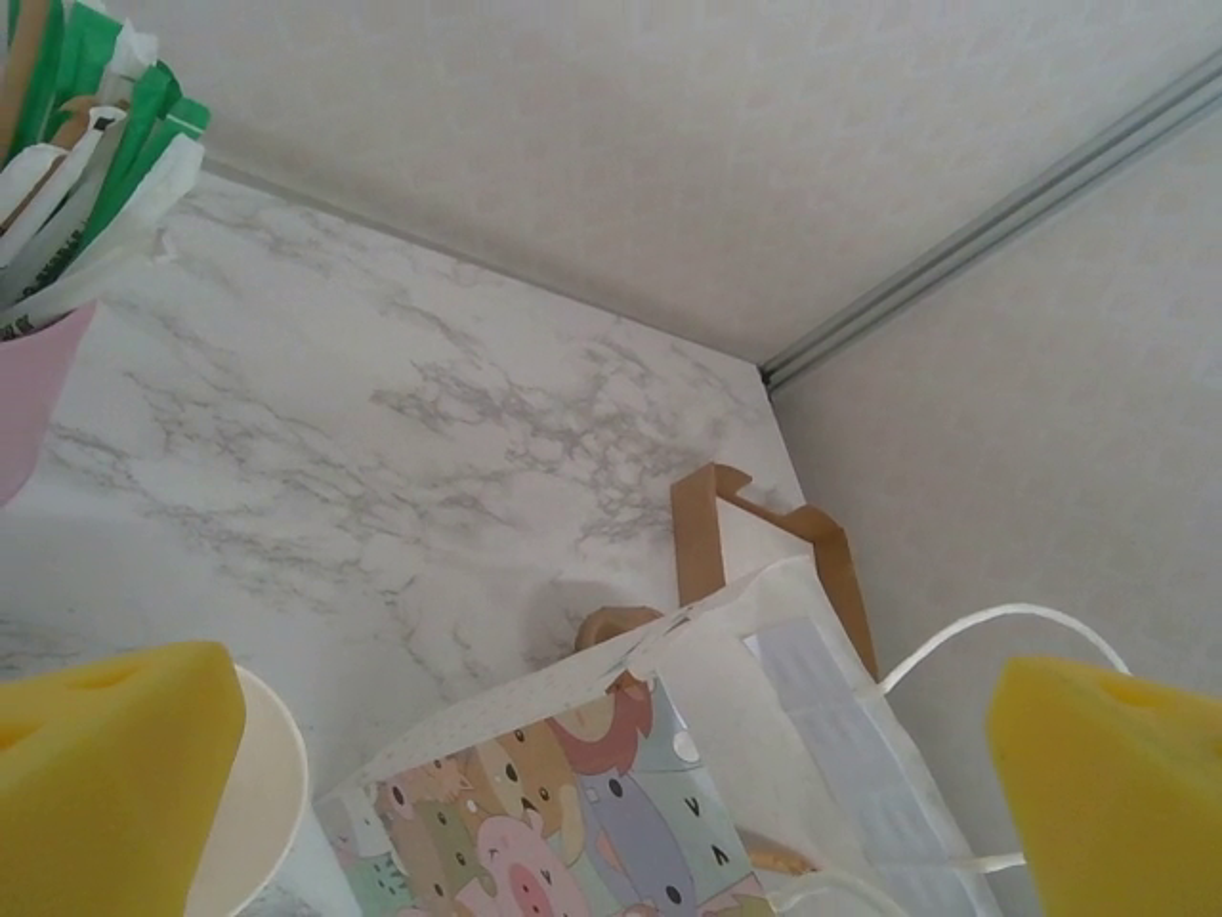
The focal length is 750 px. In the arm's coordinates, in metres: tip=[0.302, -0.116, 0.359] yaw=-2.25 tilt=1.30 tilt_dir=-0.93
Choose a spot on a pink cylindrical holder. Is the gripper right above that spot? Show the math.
Pink cylindrical holder: pixel (35, 362)
Going straight down, the gripper lands: below the picture
Offset right in the picture ~ -0.099 m
Offset up in the picture ~ 0.156 m
Picture right, in the arm's axes = (cos(yaw), sin(yaw)) = (cos(-2.25), sin(-2.25)) = (-0.628, -0.778)
Picture up, in the arm's axes = (-sin(yaw), cos(yaw)) = (0.778, -0.628)
Move = offset right * picture right + offset up * picture up = -0.099 * (-0.628, -0.778) + 0.156 * (0.778, -0.628) = (0.184, -0.021) m
New position = tip + move = (0.302, -0.116) + (0.184, -0.021) = (0.486, -0.137) m
Length of the move = sqrt(0.184**2 + (-0.021)**2) = 0.185 m
Lined up (within 0.02 m)? 0.185 >= 0.02, so no
